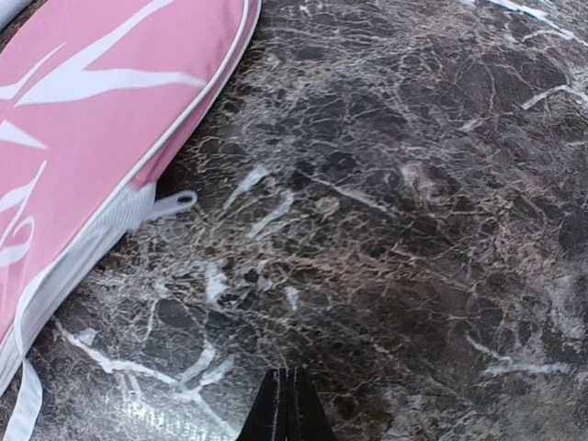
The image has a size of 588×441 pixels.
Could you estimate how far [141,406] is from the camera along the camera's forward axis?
115 millimetres

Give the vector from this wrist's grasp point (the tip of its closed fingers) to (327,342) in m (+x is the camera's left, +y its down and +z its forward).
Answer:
(-0.015, -0.007, 0.016)

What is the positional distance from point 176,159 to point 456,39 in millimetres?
148

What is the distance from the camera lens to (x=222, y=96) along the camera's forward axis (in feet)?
0.45

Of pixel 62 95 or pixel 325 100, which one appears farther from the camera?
pixel 62 95

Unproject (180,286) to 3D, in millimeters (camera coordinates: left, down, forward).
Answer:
(43, 27, 122)

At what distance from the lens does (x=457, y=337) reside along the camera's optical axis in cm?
10.1

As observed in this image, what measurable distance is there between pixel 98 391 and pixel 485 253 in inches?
7.22

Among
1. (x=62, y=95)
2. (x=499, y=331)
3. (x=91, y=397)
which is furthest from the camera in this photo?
(x=62, y=95)

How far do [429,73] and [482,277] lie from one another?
9.1 centimetres

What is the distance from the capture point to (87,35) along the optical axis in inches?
6.22

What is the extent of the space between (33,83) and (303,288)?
232mm

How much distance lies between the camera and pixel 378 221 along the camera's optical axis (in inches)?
4.51

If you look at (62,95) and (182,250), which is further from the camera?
(62,95)

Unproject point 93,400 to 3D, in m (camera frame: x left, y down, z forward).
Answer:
(0.096, 0.089, 0.119)

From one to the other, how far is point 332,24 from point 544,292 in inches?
6.19

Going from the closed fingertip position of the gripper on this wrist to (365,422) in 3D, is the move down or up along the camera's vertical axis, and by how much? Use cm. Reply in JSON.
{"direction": "down", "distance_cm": 2.5}

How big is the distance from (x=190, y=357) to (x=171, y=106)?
0.352 feet

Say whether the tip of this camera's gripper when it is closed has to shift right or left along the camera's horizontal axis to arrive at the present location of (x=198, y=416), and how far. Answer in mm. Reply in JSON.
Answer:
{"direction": "left", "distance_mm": 36}

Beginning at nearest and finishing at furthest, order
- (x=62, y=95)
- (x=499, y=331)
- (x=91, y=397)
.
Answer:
(x=499, y=331)
(x=91, y=397)
(x=62, y=95)

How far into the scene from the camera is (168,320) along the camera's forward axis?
12.0 centimetres

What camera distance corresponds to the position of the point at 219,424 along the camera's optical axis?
0.11m

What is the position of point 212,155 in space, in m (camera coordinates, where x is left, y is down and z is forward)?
(0.031, -0.028, 0.131)

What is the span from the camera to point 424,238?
0.11 metres

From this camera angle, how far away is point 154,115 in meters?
0.13

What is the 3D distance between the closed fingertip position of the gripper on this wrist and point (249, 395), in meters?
0.03
